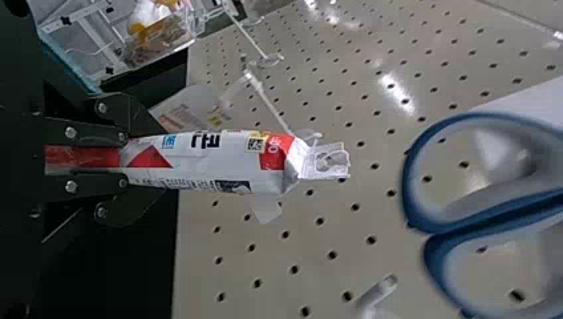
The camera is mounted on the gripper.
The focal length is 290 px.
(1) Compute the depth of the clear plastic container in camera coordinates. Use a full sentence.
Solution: The camera sees the clear plastic container at a depth of 356 mm.
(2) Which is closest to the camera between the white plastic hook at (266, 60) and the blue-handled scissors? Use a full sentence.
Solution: From the camera's viewpoint, the closer of the white plastic hook at (266, 60) and the blue-handled scissors is the blue-handled scissors.
